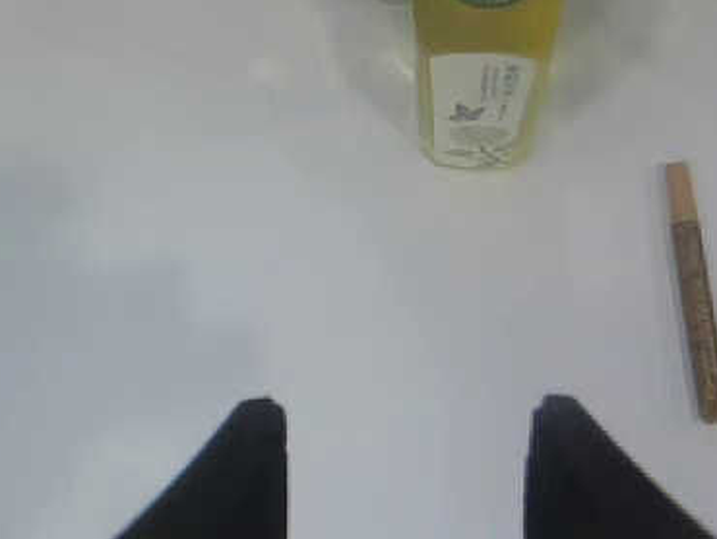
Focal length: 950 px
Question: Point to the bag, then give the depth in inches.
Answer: I can't see the bag here.

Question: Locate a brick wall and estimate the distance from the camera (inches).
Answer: I don't see any brick wall in this image.

